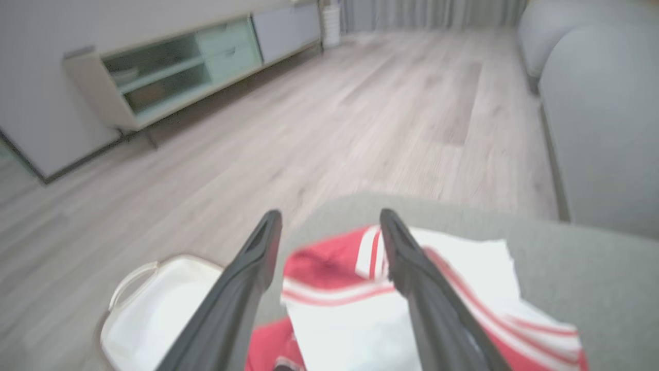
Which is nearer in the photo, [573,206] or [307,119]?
[573,206]

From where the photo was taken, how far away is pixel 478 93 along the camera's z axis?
137.8 centimetres

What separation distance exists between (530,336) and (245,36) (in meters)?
2.077

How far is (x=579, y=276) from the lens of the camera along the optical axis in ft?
0.657

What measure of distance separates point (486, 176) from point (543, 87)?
1.772ft

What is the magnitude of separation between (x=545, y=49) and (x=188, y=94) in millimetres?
1926

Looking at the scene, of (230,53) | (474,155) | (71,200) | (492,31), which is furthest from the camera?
(492,31)

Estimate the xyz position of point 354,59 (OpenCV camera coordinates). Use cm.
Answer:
(22.2, -124.0, 225.2)

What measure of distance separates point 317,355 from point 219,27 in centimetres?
192.6

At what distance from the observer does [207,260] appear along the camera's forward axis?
55.8 centimetres

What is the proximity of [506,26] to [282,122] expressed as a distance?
9.207 feet

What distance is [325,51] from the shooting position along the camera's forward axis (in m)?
2.616

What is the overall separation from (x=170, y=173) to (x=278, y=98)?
0.906 meters

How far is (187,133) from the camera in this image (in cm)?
151.5

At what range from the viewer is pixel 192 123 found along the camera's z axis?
63.81 inches

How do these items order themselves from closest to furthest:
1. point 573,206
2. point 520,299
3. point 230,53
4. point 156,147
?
1. point 520,299
2. point 573,206
3. point 156,147
4. point 230,53

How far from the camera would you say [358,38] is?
2924 millimetres

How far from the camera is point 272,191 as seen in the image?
38.24 inches

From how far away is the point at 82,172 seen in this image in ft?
4.378

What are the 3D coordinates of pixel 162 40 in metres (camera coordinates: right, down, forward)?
(-0.899, -0.840, 1.306)

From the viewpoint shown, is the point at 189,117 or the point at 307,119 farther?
the point at 189,117

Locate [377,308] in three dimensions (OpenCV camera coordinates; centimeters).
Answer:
(2.9, 6.9, 15.4)

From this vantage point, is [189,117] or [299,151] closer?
[299,151]
